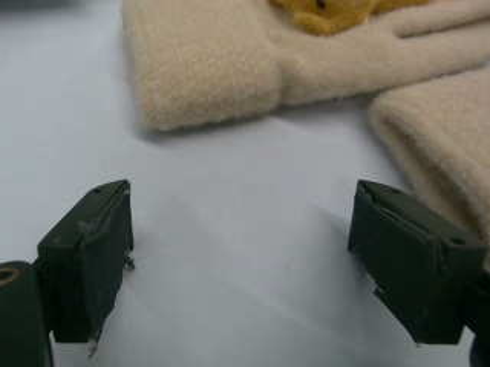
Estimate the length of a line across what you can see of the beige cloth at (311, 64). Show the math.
Real size ~ 13.7 cm
Edge pixels: (132, 64), (475, 64)
Apparent size = 475 - 132 = 343 px
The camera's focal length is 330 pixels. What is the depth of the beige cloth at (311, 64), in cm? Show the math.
Depth = focal length * real size / apparent size = 330 * 13.7 / 343 = 13.2 cm
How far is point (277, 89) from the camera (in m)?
0.125
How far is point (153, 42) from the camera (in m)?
0.124
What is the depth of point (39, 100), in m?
0.139
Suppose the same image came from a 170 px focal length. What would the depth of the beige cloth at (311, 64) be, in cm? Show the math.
Depth = focal length * real size / apparent size = 170 * 13.7 / 343 = 6.8 cm
